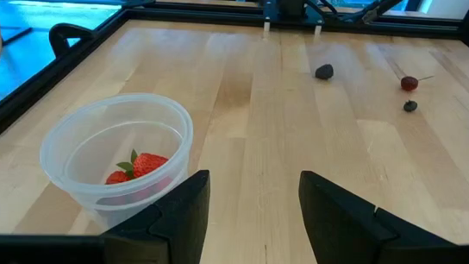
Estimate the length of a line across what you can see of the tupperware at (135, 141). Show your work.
Actual span ≈ 10.9 cm
Edges: (63, 190), (184, 109)
Apparent span = √((184 - 63)² + (190 - 109)²) = 146 px
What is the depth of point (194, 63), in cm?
47.8
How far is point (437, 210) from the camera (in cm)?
26.4
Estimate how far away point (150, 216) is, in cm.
6.7
